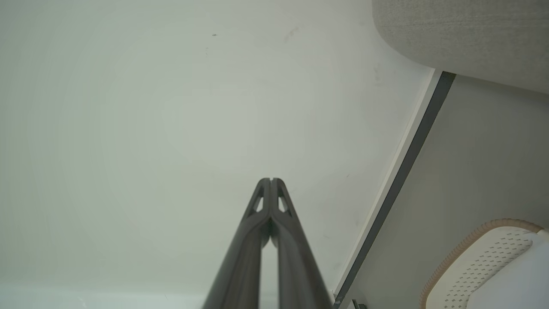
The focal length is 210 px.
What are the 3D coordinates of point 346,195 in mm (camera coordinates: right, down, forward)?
(247, 82, 693)

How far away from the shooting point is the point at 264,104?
1.723ft

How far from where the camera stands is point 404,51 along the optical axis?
31.6 cm

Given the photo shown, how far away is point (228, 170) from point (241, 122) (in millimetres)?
148

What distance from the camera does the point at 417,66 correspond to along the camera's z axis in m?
0.50

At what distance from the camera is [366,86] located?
51.6 centimetres

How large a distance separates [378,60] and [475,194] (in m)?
0.38

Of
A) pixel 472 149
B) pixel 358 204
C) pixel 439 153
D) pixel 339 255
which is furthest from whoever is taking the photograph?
pixel 339 255

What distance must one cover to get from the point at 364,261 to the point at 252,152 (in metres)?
0.67

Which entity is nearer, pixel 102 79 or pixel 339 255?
pixel 102 79

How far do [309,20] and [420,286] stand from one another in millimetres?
745

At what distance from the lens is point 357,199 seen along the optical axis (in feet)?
2.31

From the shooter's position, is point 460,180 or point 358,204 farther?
point 358,204

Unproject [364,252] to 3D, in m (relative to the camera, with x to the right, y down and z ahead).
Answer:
(0.377, 0.333, 0.844)

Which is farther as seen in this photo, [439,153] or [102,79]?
[439,153]

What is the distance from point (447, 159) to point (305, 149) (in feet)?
1.20

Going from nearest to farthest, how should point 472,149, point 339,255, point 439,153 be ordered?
point 472,149
point 439,153
point 339,255

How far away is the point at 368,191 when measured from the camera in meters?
0.69

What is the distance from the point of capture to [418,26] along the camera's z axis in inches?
9.28

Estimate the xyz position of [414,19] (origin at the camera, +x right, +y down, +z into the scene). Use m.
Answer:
(0.167, -0.177, 0.235)

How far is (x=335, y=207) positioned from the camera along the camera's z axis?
71.8 centimetres

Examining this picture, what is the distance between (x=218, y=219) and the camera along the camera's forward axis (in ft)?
2.34

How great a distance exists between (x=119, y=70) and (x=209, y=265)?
714 mm
